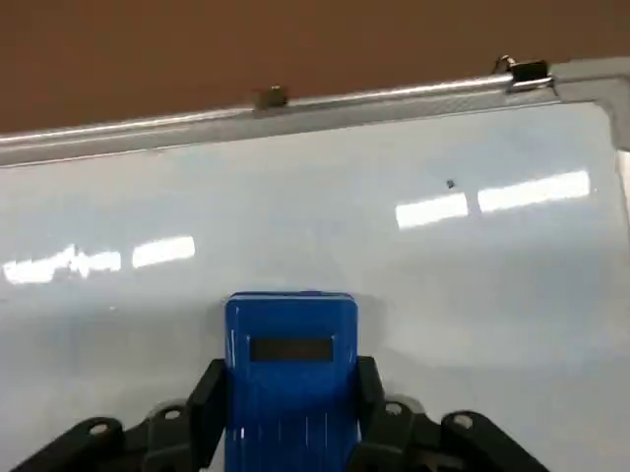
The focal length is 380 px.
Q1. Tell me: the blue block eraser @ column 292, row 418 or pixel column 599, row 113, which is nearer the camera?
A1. blue block eraser @ column 292, row 418

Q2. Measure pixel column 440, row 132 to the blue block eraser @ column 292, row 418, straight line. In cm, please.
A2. 14.1

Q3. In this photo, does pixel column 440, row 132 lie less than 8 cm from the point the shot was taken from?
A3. No.

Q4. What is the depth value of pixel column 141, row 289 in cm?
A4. 18.4

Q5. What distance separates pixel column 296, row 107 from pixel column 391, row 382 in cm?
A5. 13.6

